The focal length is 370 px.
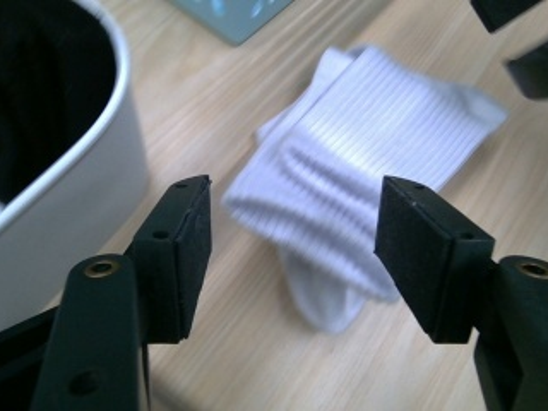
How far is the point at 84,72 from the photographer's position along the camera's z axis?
0.10 meters

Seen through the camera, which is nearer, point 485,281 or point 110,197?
point 485,281

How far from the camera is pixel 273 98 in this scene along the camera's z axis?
0.20 m

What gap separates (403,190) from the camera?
0.311ft

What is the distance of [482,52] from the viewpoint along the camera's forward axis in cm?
24.4

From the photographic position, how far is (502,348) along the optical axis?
0.221 feet

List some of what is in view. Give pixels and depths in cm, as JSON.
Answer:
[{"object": "table", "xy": [190, 103], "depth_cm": 19.6}]

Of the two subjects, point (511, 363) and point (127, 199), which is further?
point (127, 199)

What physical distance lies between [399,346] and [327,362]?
3.4cm

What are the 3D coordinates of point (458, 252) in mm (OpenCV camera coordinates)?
(36, 9, 73)

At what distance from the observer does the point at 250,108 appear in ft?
0.66

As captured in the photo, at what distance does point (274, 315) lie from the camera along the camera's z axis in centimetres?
16.4

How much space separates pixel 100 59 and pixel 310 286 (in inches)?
4.59

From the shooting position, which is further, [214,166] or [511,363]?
[214,166]

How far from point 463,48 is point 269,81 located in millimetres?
134

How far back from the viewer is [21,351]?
0.207 feet

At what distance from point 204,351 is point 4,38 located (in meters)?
0.13

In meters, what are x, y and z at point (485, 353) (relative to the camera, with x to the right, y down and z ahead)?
(0.039, 0.028, 0.069)
